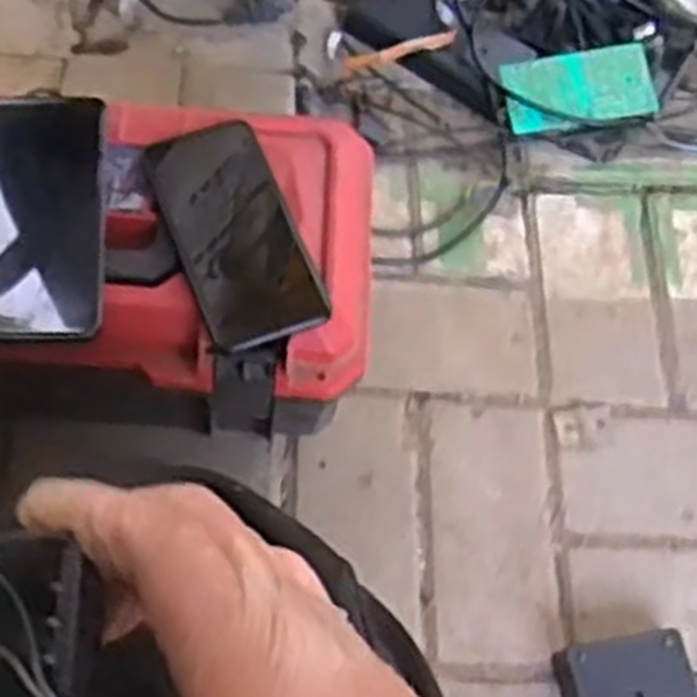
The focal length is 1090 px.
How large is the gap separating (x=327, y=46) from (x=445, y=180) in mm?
172

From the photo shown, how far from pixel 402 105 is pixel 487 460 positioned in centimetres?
32.5

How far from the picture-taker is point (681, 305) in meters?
0.873

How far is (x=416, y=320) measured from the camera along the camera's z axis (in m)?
0.854

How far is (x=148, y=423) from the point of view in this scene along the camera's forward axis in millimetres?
742

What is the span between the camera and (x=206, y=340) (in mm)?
634

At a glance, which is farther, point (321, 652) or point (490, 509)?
point (490, 509)

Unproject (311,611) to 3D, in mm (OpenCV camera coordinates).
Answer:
(-9, 61, 254)

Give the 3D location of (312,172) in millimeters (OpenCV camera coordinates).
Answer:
(-23, -111, 683)

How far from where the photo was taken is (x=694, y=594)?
0.777 metres

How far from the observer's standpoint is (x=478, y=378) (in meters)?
0.832

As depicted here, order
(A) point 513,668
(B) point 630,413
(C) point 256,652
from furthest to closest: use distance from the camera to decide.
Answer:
(B) point 630,413
(A) point 513,668
(C) point 256,652

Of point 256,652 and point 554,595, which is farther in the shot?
point 554,595

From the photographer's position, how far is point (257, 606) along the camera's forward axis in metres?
0.244

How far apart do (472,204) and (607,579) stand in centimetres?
31.7

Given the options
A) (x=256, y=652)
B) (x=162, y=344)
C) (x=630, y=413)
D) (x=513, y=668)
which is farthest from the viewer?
(x=630, y=413)

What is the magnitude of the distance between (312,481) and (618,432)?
23.5 centimetres

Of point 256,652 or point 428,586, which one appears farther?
point 428,586

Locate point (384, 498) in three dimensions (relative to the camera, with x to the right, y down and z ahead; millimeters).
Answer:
(26, 108, 788)

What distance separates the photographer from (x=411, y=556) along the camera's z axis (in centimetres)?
77.0

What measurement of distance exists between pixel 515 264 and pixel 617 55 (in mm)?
208

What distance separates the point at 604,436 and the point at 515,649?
0.175m

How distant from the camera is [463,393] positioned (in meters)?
0.828
